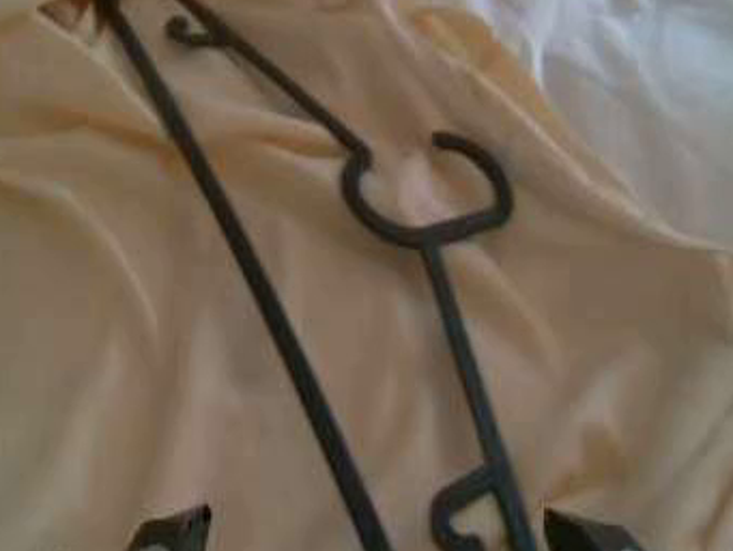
Say which is more distant from the camera: pixel 312,252 or pixel 145,410.
A) pixel 145,410 B) pixel 312,252
B)
Estimate the distance from the camera to pixel 387,354.
A) 0.583 m B) 0.304 m
B)
For this image, determine the depth of pixel 598,270.
A) 0.357 m B) 0.627 m
A)
Pixel 534,382 — depth?
A) 0.135 m B) 0.204 m C) 0.308 m D) 0.089 m
C)
At what distance from the camera does pixel 29,341 appear?
A) 0.539 m B) 1.051 m C) 0.276 m D) 0.142 m
C)
